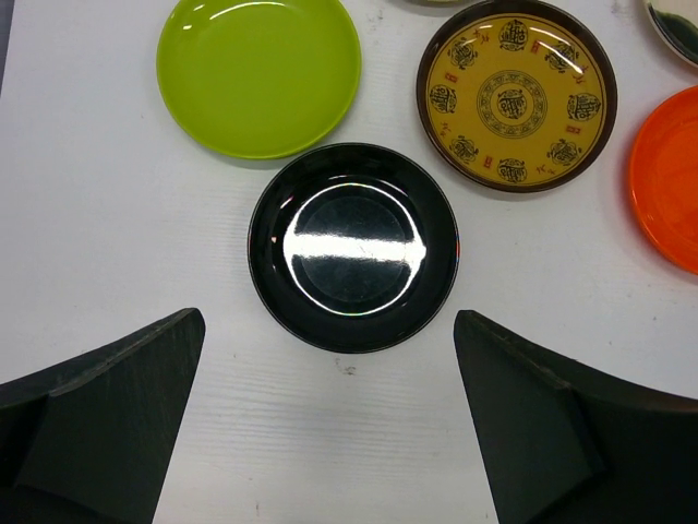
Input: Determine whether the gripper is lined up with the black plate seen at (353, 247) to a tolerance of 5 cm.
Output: no
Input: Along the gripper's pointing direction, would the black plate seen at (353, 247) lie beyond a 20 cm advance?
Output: no
